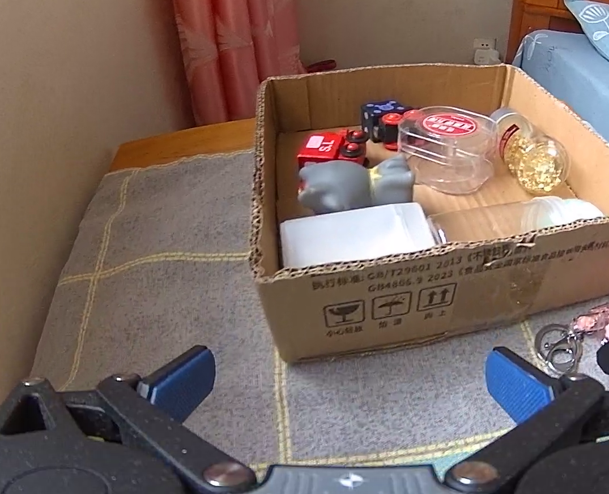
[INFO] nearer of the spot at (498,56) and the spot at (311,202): spot at (311,202)
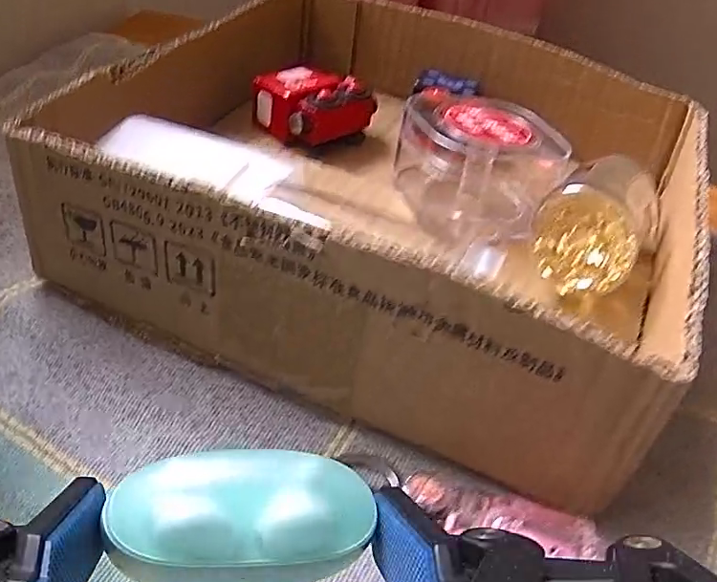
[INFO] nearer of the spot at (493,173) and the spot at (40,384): spot at (40,384)
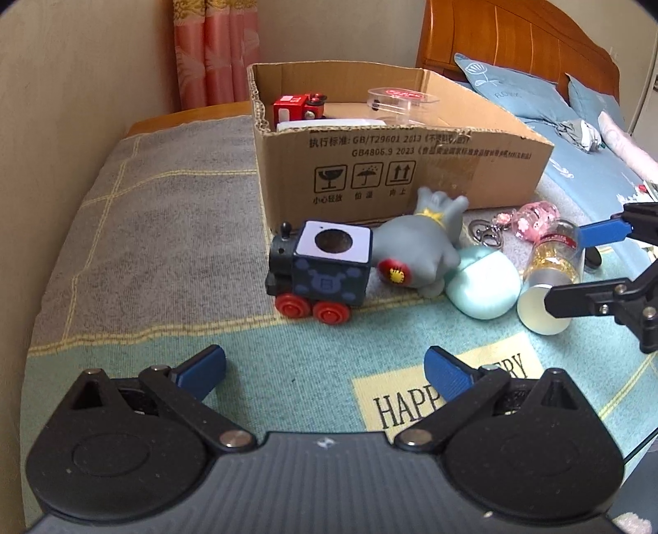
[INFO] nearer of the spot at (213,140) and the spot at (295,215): spot at (295,215)
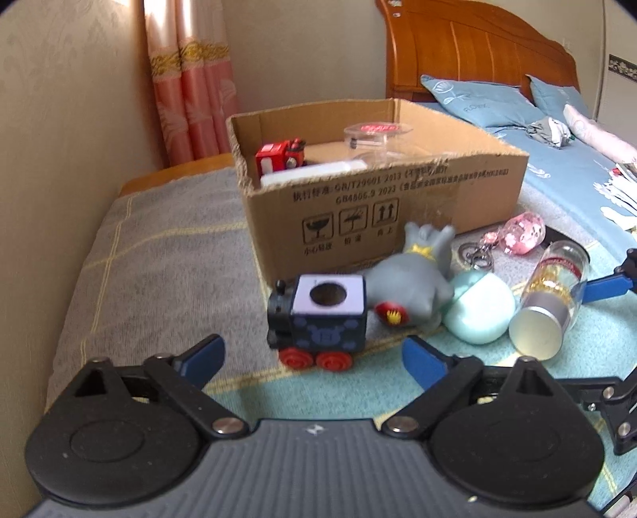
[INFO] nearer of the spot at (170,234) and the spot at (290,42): spot at (170,234)
